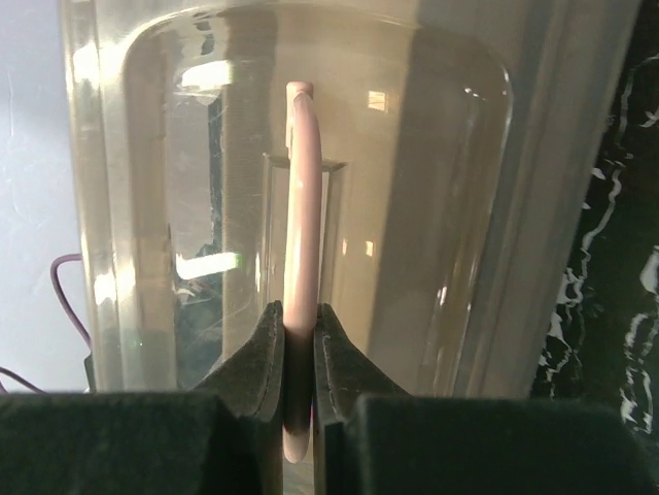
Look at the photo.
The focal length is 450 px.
As far as I can tell, the point at (x=619, y=142) is 30.7 centimetres from the camera.
As far as I can tell, the point at (x=629, y=318) is 31.7 centimetres from the camera.
As far as I can tell, the point at (x=73, y=300) is 81.4 centimetres from the camera.
As far as I can tell, the point at (x=558, y=370) is 36.3 centimetres from the camera.
As far as I can tell, the point at (x=655, y=195) is 29.5 centimetres from the camera.
As far as I can tell, the point at (x=30, y=27) is 66.8 centimetres from the camera.
